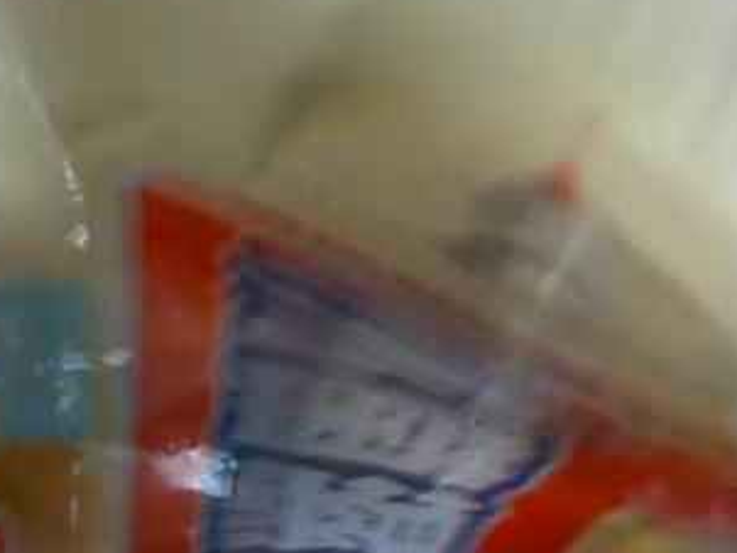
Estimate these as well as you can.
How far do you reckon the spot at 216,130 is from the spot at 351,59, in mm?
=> 18 millimetres.
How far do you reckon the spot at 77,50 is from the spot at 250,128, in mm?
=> 22 millimetres.
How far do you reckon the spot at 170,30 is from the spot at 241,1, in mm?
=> 8 millimetres.
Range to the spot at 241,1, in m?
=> 0.085 metres.
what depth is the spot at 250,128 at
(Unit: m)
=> 0.092 metres.
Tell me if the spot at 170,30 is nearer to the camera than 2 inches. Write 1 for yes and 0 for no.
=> 0
